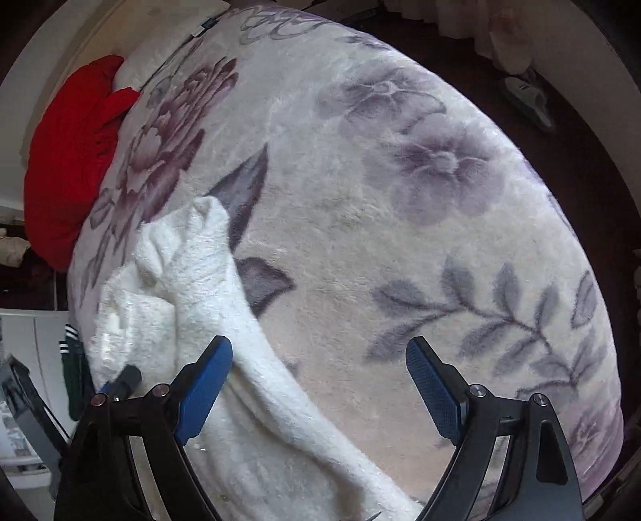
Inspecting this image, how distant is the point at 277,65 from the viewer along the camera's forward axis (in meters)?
0.269

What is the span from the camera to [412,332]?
6.69 inches

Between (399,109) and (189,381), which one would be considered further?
(399,109)

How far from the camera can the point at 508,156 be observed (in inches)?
5.98

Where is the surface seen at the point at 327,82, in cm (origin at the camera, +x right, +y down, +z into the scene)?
(1.3, -22.7, 22.9)

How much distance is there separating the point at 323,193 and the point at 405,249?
0.087 meters

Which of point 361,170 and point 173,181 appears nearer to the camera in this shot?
point 361,170

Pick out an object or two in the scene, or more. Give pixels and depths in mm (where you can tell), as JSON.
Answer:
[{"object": "slipper", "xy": [525, 100]}, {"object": "bed cover", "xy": [401, 200], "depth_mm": 185}, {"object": "green striped cloth", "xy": [72, 369]}]

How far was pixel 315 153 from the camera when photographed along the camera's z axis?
0.222 m

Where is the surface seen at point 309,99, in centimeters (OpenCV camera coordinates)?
(-0.8, -20.1, 23.5)

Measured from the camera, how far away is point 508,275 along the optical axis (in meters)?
0.145

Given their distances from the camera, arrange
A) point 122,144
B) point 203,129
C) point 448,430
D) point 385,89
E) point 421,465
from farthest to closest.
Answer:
1. point 122,144
2. point 203,129
3. point 385,89
4. point 421,465
5. point 448,430

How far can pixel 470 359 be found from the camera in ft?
0.474

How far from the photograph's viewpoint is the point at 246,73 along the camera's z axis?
29.5cm

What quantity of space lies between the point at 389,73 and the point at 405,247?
208mm

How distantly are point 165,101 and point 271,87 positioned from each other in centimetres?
39.6

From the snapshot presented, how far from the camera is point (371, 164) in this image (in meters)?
0.199

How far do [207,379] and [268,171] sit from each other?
0.218m
